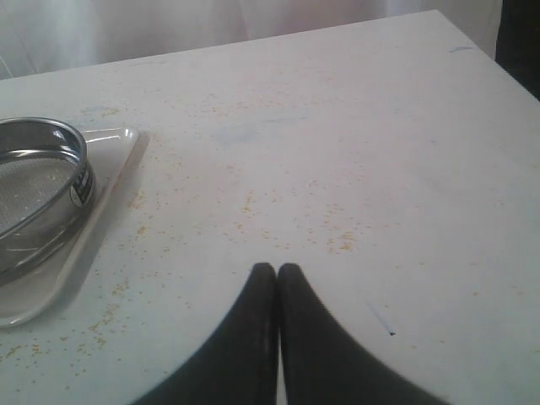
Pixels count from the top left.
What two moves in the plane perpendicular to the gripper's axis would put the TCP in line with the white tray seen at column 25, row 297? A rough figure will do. Left by 0.19 m, then down by 0.12 m
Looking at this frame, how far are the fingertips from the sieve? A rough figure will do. 0.39 m
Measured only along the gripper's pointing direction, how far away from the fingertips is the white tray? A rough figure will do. 0.17 m
